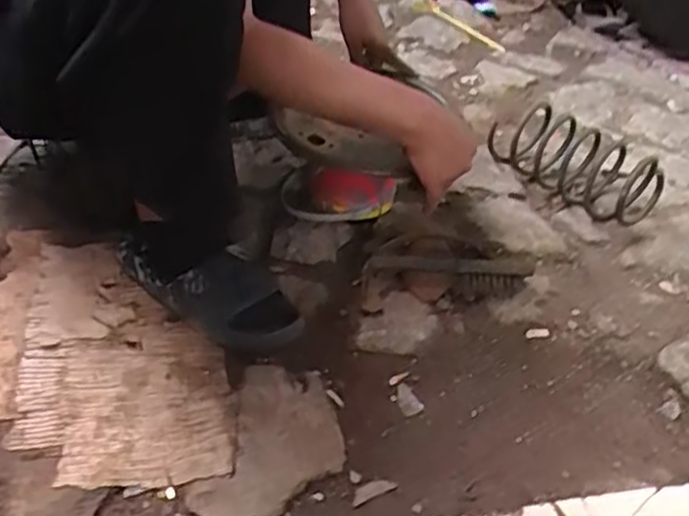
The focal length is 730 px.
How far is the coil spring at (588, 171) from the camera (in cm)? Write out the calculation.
Edges: (493, 122), (655, 205)
Actual size ≈ 32.4 cm
Size in pixels = √((655 − 493)² + (205 − 122)²) = 182 px
Distance = focal length × actual size / size in pixels = 730 × 32.4 / 182 = 130.0 cm
